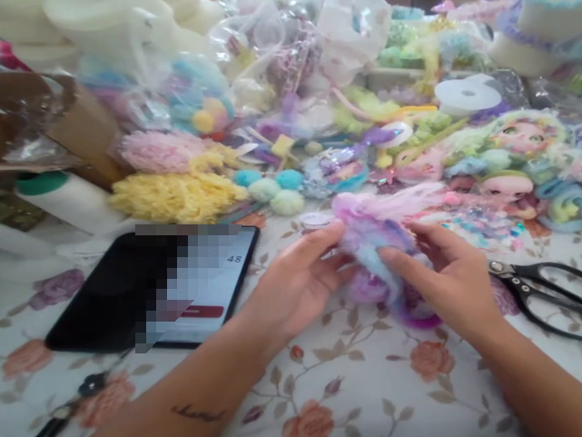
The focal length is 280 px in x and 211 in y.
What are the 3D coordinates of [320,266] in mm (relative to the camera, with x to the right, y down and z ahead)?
(29, 59, 268)

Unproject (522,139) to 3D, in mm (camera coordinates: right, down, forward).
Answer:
(266, -125, 278)

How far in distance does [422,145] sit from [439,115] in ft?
0.210

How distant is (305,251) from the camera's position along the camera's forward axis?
21.3 cm

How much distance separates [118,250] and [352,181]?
0.889 ft

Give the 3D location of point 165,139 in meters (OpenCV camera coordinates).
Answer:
(-0.121, -0.106, 0.340)

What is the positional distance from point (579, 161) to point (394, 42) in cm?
46.2

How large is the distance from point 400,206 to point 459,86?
318 mm

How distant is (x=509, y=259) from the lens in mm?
265

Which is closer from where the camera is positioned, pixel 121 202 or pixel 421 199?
pixel 421 199

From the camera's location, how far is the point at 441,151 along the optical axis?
1.052 ft

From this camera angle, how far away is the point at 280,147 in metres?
0.398

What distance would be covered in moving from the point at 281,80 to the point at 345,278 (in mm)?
411

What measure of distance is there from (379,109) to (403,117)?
3.6 centimetres

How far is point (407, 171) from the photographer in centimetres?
33.4

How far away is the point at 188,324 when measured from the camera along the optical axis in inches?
11.34

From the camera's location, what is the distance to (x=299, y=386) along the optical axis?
0.241 m

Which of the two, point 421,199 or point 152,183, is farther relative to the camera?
point 152,183

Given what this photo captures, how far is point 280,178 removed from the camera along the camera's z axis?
1.194ft

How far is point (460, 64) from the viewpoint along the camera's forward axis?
411mm
